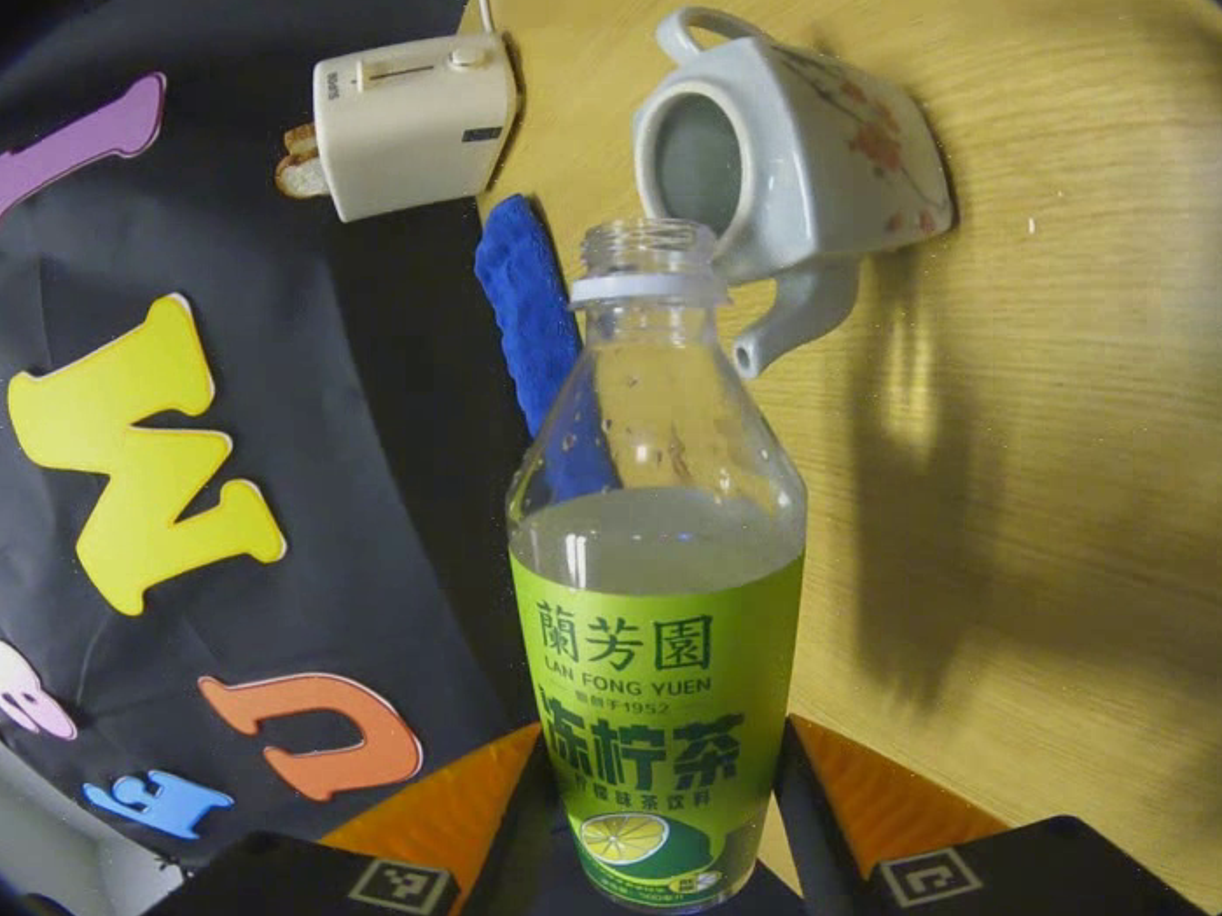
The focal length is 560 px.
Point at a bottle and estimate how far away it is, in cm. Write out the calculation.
Pixel: (661, 486)
Edges: (514, 581), (803, 551)
Size in pixels = √((803 - 514)² + (581 - 551)²) = 291 px
Physical size ≈ 5.3 cm
Depth = focal length · physical size / size in pixels = 560 · 5.3 / 291 = 10.2 cm
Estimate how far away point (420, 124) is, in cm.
27.1
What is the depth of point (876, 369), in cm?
18.2
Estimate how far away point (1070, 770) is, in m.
0.149
